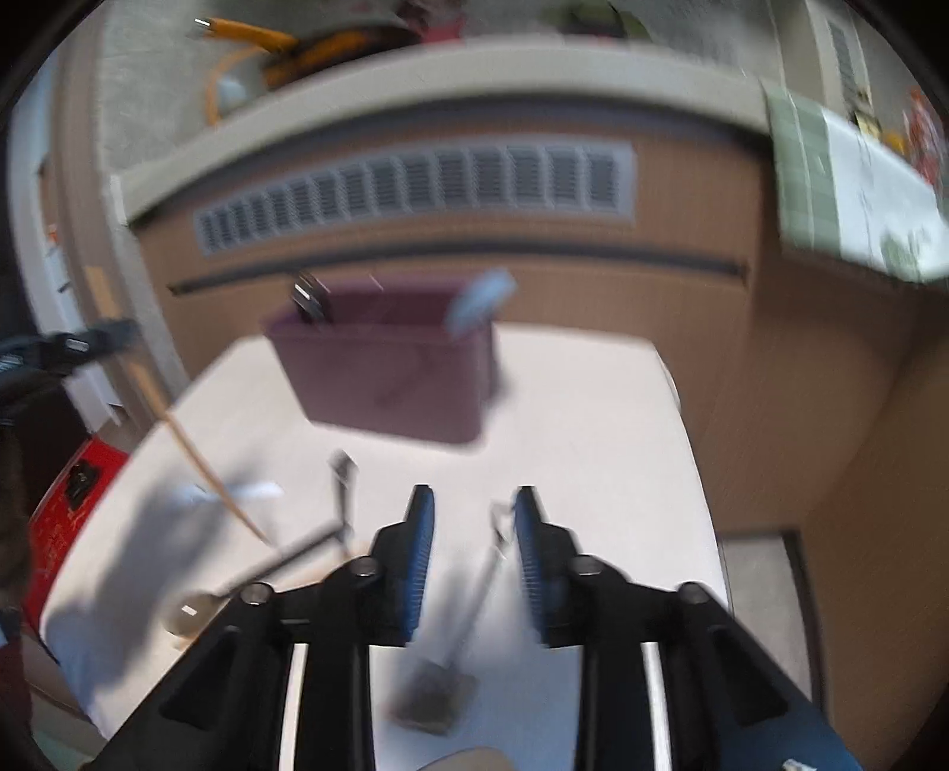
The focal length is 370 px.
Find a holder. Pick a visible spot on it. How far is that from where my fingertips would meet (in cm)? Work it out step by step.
Where the fingertips would meet: at (475, 502), depth ~ 12.9 cm
Holder: at (391, 374), depth ~ 25.0 cm
Forward = object depth - fingertip depth = 25.0 - 12.9 = 12.1 cm
Right of the fingertips ~ -5.7 cm
Down from the fingertips ~ -5.6 cm
Total distance = sqrt(forward**2 + right**2 + down**2) = sqrt(12.1**2 + (-5.7)**2 + (-5.6)**2) = 14.5 cm
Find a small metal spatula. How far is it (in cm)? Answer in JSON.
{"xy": [433, 698], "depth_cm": 14.1}
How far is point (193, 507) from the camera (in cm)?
24.3
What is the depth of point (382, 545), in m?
0.087
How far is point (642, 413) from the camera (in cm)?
29.7
